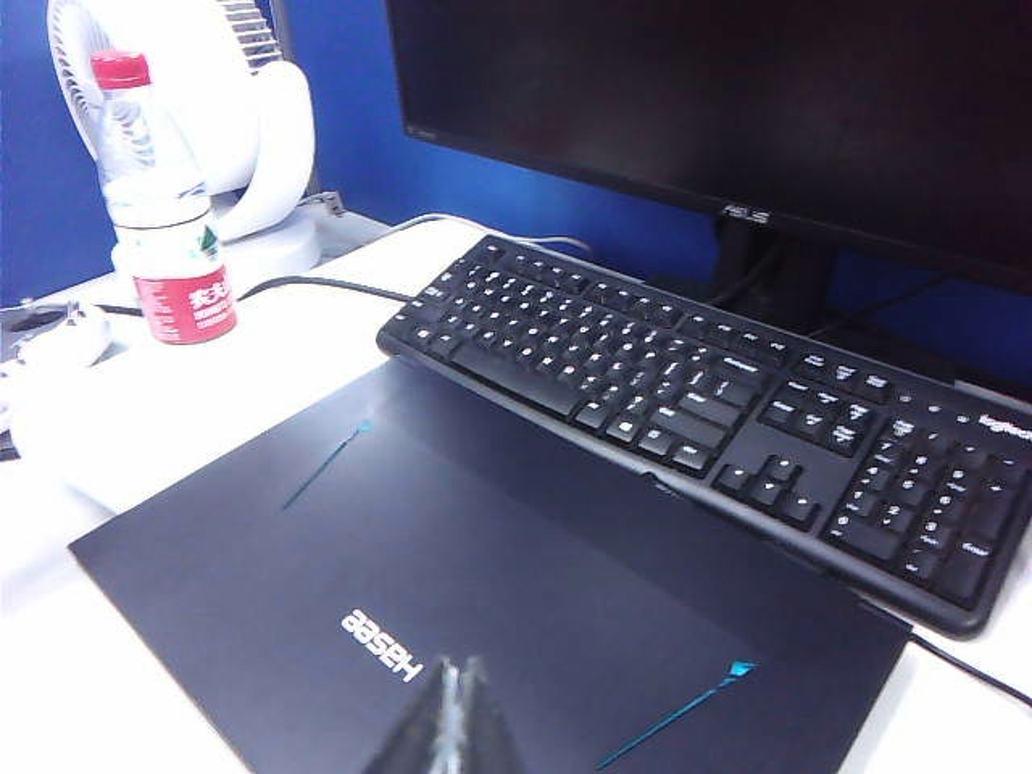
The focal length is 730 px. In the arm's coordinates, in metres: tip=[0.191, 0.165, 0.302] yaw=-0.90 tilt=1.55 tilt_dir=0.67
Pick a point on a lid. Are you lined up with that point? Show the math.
Lid: pixel (484, 595)
Where the gripper would land, going straight down: below the image
Gap right in the image ≈ -0.018 m
Gap up in the image ≈ 0.183 m
Image right, in the arm's axes = (cos(yaw), sin(yaw)) = (cos(-0.90), sin(-0.90)) = (0.622, -0.783)
Image up, in the arm's axes = (-sin(yaw), cos(yaw)) = (0.783, 0.622)
Move = gap right * image right + gap up * image up = -0.018 * (0.622, -0.783) + 0.183 * (0.783, 0.622) = (0.132, 0.128) m
Goal = tip + move = (0.191, 0.165) + (0.132, 0.128) = (0.323, 0.293) m
Length of the move = sqrt(0.132^2 + 0.128^2) = 0.184 m
Lined up (within 0.02 m)? 0.184 >= 0.02, so no
